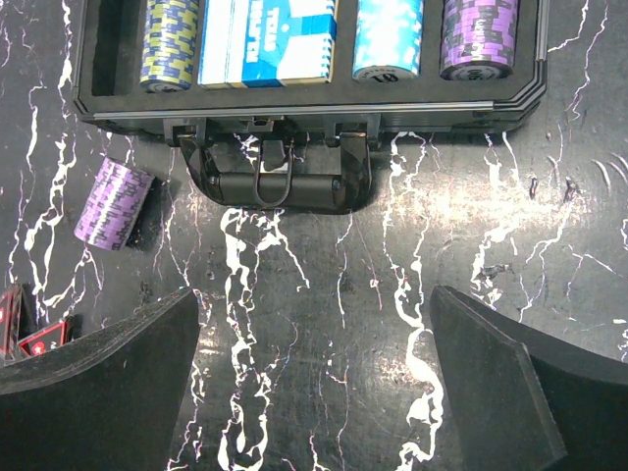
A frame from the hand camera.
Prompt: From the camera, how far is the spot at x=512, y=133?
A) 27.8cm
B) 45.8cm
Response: A)

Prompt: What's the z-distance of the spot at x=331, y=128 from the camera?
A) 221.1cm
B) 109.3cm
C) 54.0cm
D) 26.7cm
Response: D)

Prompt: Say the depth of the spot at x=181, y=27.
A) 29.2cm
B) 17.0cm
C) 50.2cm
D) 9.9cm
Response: A)

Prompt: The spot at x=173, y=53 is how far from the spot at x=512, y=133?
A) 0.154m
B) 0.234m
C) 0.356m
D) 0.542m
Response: B)

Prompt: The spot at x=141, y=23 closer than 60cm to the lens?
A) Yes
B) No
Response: A)

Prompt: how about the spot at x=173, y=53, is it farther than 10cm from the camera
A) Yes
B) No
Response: A)

